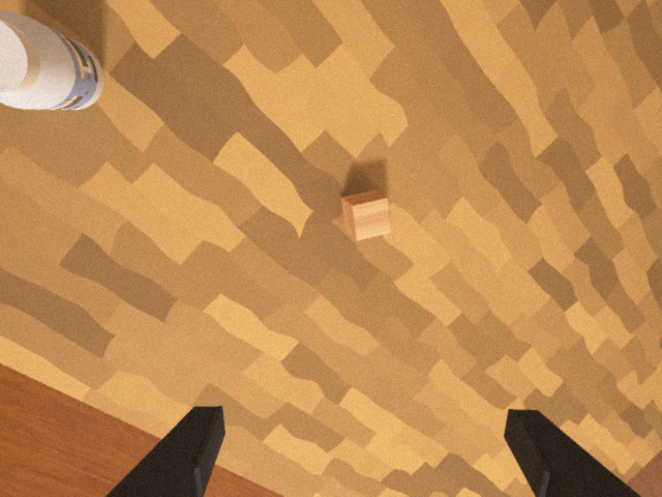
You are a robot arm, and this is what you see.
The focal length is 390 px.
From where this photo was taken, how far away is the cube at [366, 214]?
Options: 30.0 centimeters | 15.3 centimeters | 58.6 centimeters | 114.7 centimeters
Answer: 30.0 centimeters
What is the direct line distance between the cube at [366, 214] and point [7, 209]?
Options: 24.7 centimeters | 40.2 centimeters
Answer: 24.7 centimeters
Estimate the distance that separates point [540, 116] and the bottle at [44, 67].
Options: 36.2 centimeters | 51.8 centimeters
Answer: 36.2 centimeters
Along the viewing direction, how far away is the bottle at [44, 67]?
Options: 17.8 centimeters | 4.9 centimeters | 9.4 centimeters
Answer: 17.8 centimeters
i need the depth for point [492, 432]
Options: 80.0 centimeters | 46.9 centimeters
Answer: 46.9 centimeters
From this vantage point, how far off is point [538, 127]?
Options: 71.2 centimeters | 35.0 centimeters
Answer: 35.0 centimeters
